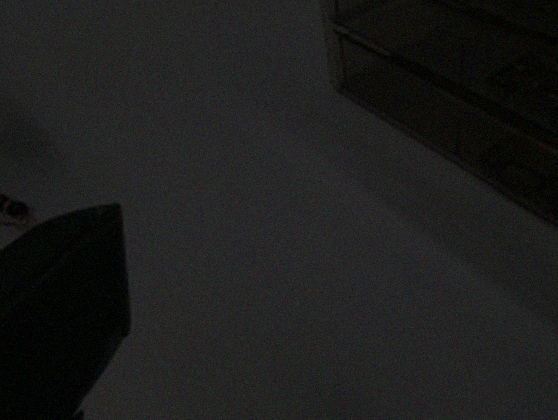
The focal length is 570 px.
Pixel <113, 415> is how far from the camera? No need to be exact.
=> Approximately 7 in
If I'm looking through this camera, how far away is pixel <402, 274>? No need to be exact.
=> Approximately 8 in
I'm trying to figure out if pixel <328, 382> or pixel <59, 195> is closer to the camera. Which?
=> Pixel <328, 382>
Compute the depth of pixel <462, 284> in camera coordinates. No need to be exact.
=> Approximately 8 in
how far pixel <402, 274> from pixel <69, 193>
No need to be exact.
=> Approximately 6 in
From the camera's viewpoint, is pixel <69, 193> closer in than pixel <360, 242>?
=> No
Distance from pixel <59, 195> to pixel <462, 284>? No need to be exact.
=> Approximately 7 in
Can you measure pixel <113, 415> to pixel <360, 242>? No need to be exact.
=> Approximately 4 in
